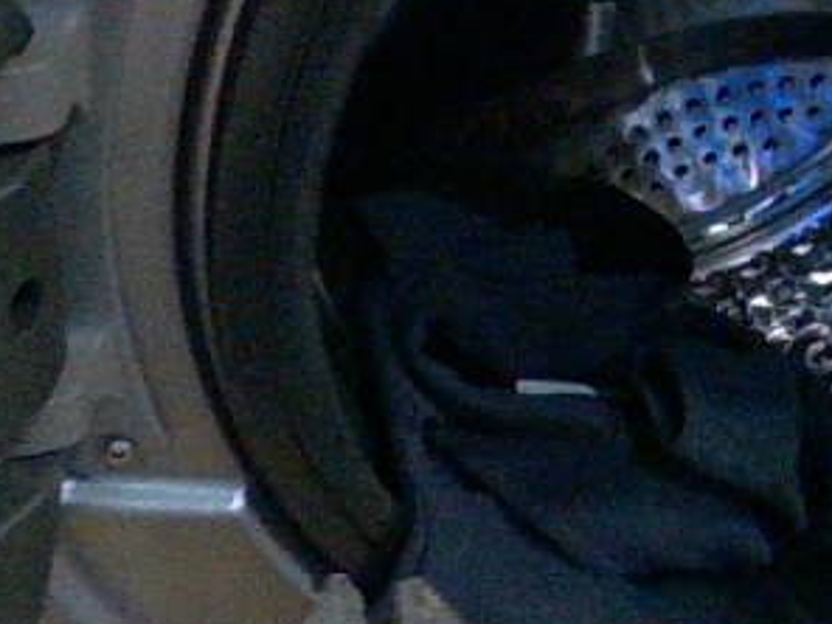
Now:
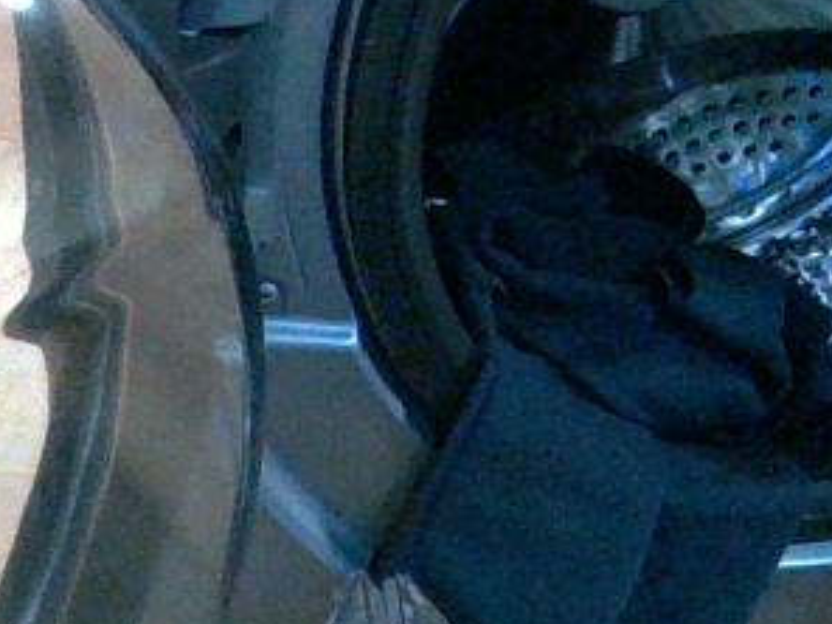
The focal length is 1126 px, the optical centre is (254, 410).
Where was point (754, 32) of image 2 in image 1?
[747, 17]
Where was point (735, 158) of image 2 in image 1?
[723, 158]
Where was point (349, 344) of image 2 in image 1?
[233, 509]
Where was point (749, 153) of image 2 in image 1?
[739, 152]
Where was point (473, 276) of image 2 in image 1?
[399, 404]
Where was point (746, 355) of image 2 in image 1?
[748, 494]
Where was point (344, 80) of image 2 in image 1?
[199, 186]
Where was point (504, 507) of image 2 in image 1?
out of view
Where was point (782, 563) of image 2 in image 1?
out of view
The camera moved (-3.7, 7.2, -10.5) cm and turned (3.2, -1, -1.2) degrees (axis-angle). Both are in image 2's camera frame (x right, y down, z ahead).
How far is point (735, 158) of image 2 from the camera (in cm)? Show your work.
Match in image 1: (723, 158)
Lens distortion: small
Corrected for the turn = (723, 158) rotated by (-3.2, 1, 1.2) degrees = (746, 232)
Disparity in y = 232 - 158 = 74 px
Pixels from centre = 232 - 410 = -178 px
Depth = (focal length × move down - pixels from centre × move ahead) / disparity = (1126 × 7.2 - (-178) × (-10.5)) / 74 = (8107.2 - 1869) / 74 = 6238.2 / 74 = 84.3 cm
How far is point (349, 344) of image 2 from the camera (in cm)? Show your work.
Match in image 1: (233, 509)
Lens distortion: small
Corrected for the turn = (233, 509) rotated by (-3.2, 1, 1.2) degrees = (250, 572)
Disparity in y = 572 - 344 = 228 px
Pixels from centre = 572 - 410 = 162 px
Depth = (focal length × move down - pixels from centre × move ahead) / disparity = (1126 × 7.2 - 162 × (-10.5)) / 228 = (8107.2 - (-1701)) / 228 = 9808.2 / 228 = 43.0 cm
